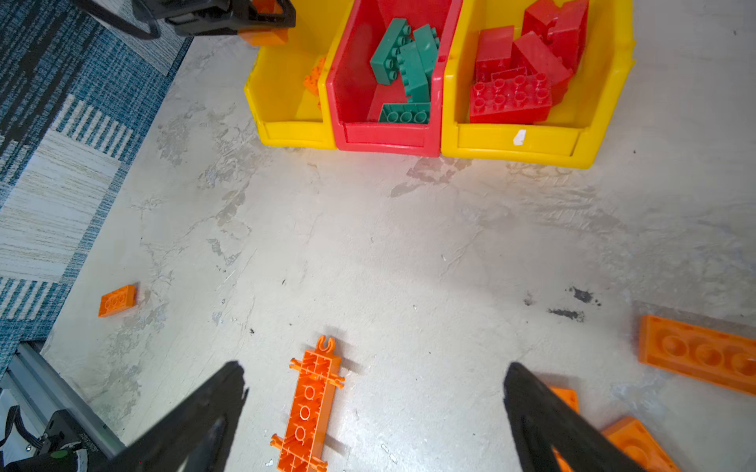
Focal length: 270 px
To aim at the long orange plate @ (311, 408), where should the TCP go, across and up or down in cm?
Answer: 5 cm to the left / 16 cm down
The long orange plate @ (311, 408) is how far from the camera in cm?
Answer: roughly 24 cm
